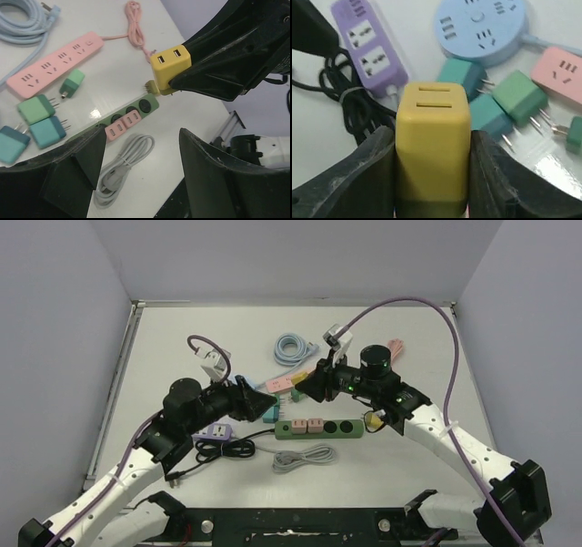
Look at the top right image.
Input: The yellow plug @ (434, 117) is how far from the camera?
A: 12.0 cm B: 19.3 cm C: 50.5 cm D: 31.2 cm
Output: A
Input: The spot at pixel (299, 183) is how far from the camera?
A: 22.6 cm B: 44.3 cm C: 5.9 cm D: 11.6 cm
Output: B
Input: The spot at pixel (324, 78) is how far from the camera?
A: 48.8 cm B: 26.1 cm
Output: A
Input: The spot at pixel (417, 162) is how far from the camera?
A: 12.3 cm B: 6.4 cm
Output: A
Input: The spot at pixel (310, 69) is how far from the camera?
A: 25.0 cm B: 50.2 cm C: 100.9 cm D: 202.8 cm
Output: B
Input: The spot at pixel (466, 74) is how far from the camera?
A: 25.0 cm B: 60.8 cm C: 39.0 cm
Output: C
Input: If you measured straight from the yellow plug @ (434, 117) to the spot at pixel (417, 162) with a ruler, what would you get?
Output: 1.7 cm
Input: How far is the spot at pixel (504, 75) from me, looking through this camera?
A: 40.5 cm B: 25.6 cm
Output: A
